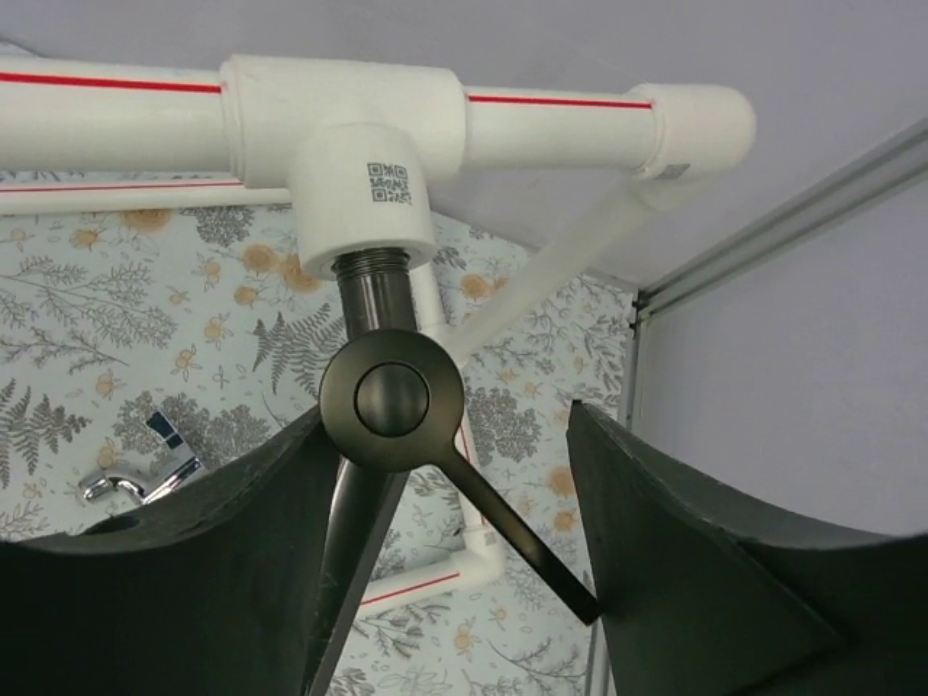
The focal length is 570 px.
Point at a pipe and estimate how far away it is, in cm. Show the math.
Pixel: (84, 116)
Edge pixels: (114, 65), (114, 170)
Size in pixels = 170 - 65 = 105 px
Actual size ≈ 2.3 cm
Distance = focal length · actual size / size in pixels = 570 · 2.3 / 105 = 12.5 cm
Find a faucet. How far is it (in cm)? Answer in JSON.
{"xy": [184, 467], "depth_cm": 44.4}
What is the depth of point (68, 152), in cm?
12.7
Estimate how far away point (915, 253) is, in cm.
41.6
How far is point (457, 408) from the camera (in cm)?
12.0
